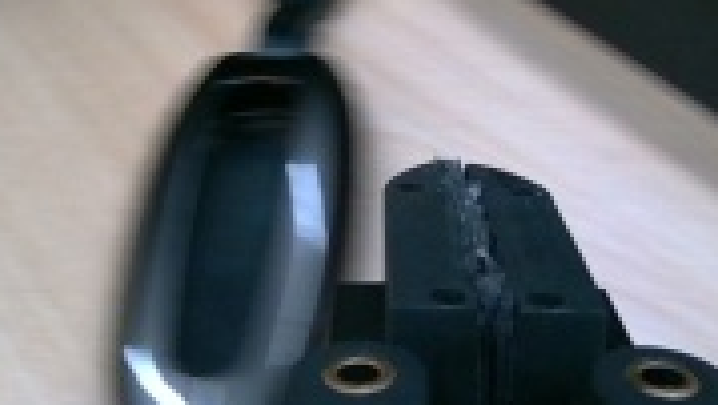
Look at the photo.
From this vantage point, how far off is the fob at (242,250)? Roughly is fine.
6 in.
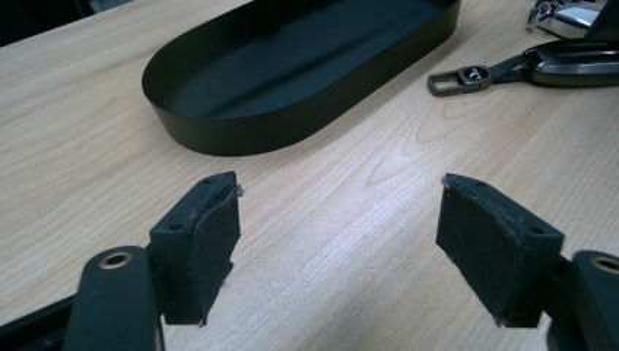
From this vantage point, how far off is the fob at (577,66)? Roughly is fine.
8 in.
